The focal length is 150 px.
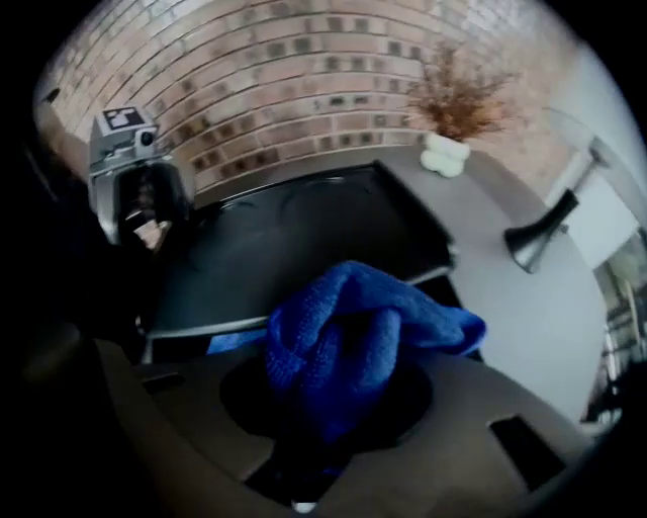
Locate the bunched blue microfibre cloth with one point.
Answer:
[354,314]

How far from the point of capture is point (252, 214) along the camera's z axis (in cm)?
13.8

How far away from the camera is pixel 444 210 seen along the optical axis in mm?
216

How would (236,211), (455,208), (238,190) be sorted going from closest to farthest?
1. (236,211)
2. (455,208)
3. (238,190)

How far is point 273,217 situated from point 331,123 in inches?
18.39

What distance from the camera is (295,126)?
0.382m

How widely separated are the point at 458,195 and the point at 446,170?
6.9cm

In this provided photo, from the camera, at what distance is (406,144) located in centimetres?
46.7

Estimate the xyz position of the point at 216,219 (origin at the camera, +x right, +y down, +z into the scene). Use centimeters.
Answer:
(-11.8, -4.1, 14.4)

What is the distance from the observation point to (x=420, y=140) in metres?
0.453

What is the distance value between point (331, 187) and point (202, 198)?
389 millimetres

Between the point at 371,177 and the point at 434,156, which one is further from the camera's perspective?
the point at 434,156

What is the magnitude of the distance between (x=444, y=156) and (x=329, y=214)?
32.5cm

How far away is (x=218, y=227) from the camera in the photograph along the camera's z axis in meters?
0.137

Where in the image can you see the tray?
(302, 238)

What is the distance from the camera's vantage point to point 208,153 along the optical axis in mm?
367

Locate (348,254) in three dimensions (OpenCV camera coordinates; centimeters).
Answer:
(1.6, -0.2, 10.5)

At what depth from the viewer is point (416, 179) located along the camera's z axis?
0.888 ft

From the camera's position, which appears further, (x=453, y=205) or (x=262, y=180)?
(x=262, y=180)
